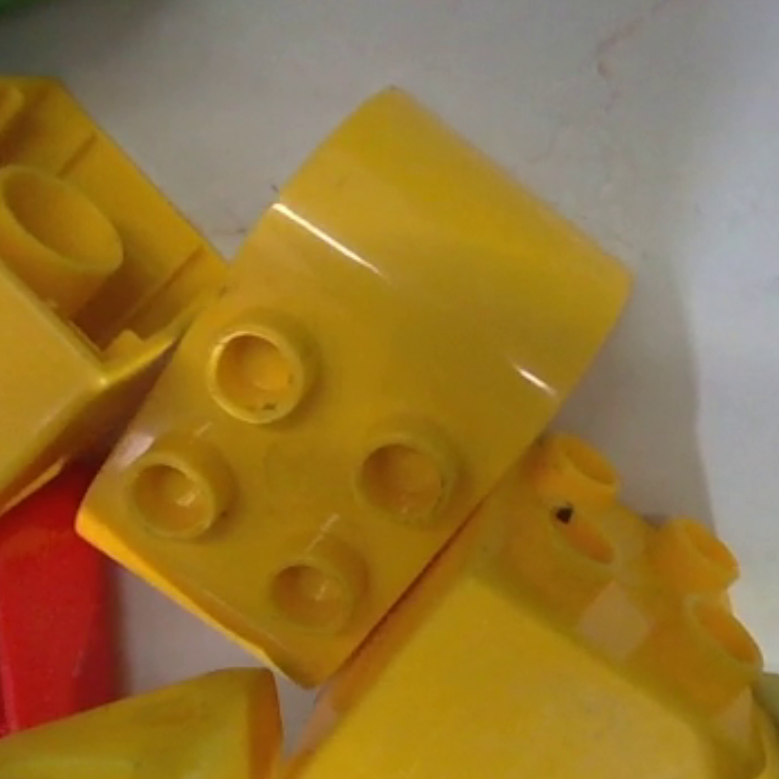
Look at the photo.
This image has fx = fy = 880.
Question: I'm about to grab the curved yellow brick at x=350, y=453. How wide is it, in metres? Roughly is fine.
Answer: 0.03

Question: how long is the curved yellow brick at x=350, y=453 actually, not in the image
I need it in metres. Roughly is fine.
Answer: 0.05

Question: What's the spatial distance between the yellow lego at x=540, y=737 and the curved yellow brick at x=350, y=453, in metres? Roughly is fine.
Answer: 0.03

